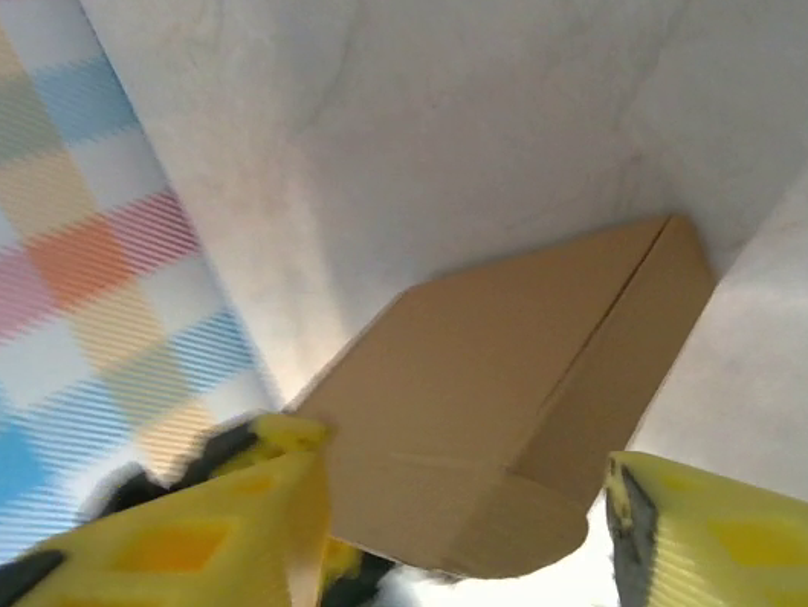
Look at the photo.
Q: Measured only along the gripper's pointing direction, how far away from the fingertips is the box at [478, 378]? In centimetres, please. Digits only.
A: 12.9
Q: How far should the hand move laterally to line up with the box at [478, 378]? In centimetres, please. Digits only. Positive means left.
A: -0.7
